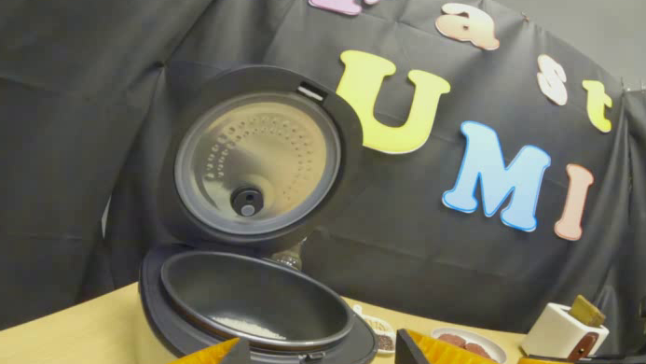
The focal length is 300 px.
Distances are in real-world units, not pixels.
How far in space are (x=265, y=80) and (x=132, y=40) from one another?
0.693 metres

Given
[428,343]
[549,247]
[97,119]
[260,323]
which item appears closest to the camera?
[428,343]

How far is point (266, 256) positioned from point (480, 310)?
85.9 centimetres

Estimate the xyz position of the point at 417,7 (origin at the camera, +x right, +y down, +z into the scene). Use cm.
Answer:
(36.1, -76.8, 92.0)

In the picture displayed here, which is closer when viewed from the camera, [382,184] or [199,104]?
[199,104]

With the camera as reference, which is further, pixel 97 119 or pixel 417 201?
pixel 417 201

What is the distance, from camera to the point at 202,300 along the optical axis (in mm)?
327

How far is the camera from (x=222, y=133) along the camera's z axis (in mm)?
330

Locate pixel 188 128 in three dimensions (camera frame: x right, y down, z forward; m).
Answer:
(-0.147, -0.068, 0.299)

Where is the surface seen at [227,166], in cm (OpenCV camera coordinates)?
(-12.0, -2.3, 36.3)

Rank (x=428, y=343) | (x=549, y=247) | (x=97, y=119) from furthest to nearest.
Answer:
(x=549, y=247), (x=97, y=119), (x=428, y=343)

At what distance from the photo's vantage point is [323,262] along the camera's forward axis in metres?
0.856

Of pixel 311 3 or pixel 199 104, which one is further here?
pixel 311 3

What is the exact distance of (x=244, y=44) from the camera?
34.57 inches

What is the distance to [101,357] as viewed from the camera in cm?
22.2

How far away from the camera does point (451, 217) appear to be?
868 mm

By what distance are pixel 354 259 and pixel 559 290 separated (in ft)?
3.001

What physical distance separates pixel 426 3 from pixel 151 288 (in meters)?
1.278

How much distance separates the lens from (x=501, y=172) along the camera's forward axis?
867mm

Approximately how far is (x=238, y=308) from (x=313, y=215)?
19.3cm

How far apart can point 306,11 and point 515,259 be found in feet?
4.088

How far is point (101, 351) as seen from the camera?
0.234 metres

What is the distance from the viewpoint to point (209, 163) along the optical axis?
0.346 meters
